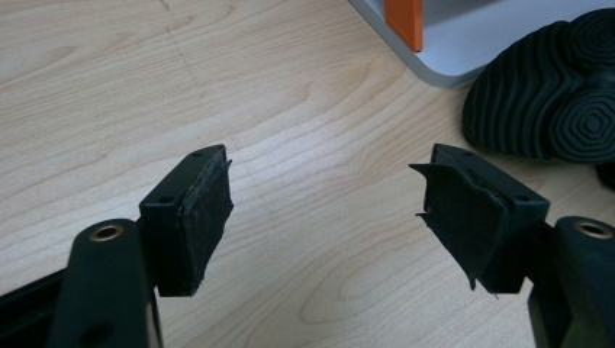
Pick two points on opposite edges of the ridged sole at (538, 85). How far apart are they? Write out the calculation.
True size ≈ 7.5 cm
Edges: (538, 29), (538, 158)
Size in pixels = 158 − 29 = 129 px
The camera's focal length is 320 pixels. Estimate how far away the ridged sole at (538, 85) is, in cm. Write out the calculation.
Depth = focal length × true size ÷ size in pixels = 320 × 7.5 ÷ 129 = 18.6 cm
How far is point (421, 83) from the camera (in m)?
0.231
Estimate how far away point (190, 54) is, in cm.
22.2
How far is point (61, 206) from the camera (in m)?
0.164
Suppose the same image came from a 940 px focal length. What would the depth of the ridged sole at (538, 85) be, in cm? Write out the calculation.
Depth = focal length × true size ÷ size in pixels = 940 × 7.5 ÷ 129 = 54.7 cm
